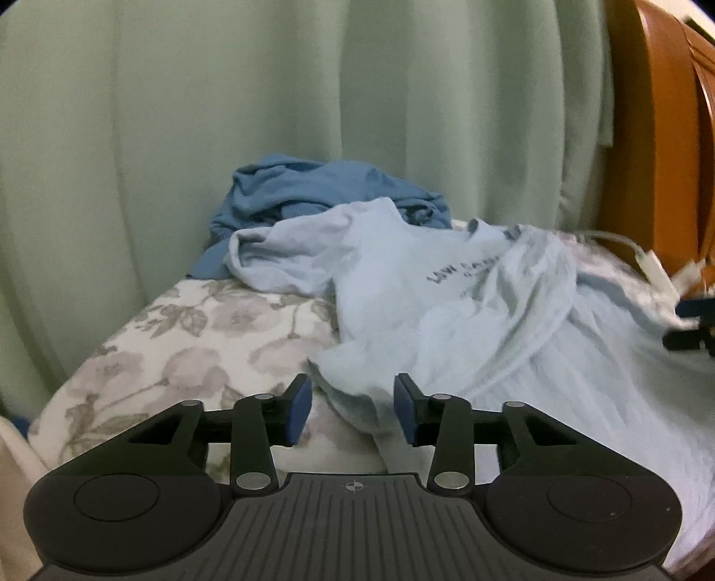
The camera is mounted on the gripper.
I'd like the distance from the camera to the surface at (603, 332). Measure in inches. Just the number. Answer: 8.9
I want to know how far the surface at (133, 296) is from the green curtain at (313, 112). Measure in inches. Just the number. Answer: 16.1
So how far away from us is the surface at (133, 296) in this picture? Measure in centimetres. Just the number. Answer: 32.7
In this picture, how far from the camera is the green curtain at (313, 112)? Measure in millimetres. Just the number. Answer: 501
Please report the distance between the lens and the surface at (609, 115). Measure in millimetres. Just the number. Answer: 393
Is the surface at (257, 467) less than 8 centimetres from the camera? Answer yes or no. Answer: Yes.
